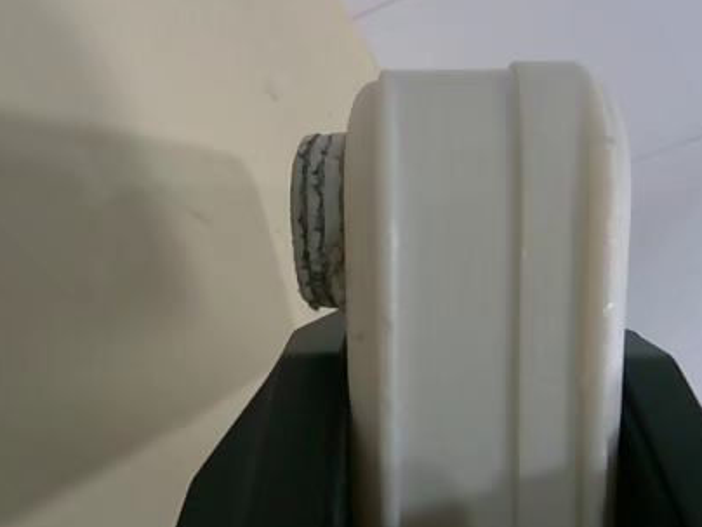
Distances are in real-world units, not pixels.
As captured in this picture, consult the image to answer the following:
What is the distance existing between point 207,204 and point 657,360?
0.163 metres

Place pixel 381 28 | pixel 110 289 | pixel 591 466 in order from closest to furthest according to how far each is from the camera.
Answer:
pixel 591 466, pixel 110 289, pixel 381 28

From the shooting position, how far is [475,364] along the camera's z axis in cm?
6.4

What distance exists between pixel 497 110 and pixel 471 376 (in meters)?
0.026

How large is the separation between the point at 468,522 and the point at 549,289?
23 mm

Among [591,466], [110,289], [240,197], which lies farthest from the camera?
[240,197]

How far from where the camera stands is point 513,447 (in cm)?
6.3

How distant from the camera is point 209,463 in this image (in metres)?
0.065

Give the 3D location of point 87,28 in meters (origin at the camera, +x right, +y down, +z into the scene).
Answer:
(-0.070, -0.063, 0.191)

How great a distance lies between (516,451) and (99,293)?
0.124m

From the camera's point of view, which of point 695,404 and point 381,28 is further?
point 381,28

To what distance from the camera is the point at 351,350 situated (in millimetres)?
68

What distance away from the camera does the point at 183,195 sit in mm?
205

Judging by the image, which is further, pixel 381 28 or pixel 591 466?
pixel 381 28

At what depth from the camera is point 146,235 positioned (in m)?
0.184

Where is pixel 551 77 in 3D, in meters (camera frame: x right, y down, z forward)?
(0.020, -0.018, 0.067)

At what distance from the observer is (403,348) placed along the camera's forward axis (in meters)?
0.064

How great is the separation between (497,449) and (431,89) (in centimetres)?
3.5

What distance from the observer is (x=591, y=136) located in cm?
6.5

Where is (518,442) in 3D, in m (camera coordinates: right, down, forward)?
(0.016, 0.017, 0.063)

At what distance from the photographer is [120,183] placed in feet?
0.597

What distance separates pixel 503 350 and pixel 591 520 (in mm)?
18

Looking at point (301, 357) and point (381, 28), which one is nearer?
point (301, 357)
